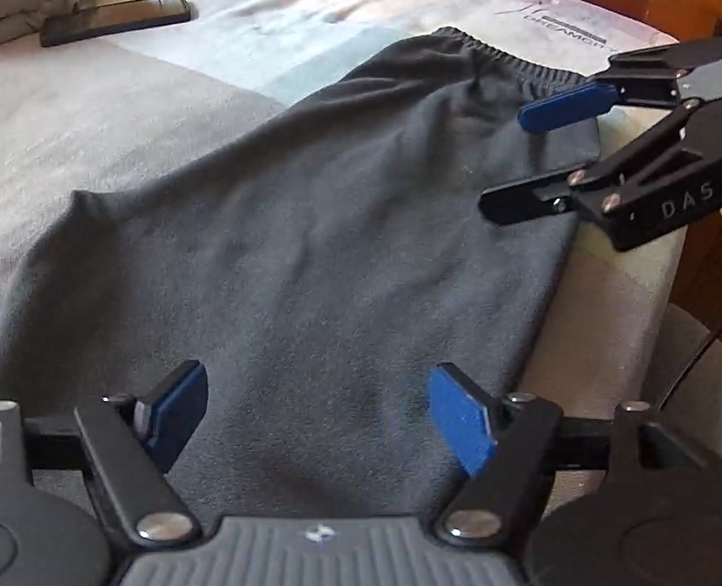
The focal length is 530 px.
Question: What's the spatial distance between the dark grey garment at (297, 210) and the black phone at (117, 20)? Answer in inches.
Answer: 14.3 in

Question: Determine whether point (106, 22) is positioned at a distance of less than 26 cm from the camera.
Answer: no

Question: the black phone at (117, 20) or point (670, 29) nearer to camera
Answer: the black phone at (117, 20)

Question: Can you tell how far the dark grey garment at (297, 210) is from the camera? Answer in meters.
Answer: 0.251 m

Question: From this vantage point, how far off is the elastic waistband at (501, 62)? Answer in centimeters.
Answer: 34.1 cm

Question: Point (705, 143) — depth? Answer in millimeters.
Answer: 149 mm

